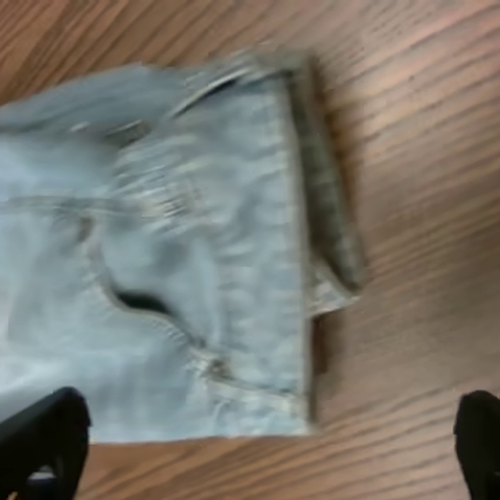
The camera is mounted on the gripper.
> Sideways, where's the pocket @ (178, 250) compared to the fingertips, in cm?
5.2 cm left
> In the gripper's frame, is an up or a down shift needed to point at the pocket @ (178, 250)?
down
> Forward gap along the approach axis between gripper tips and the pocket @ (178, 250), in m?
0.154 m
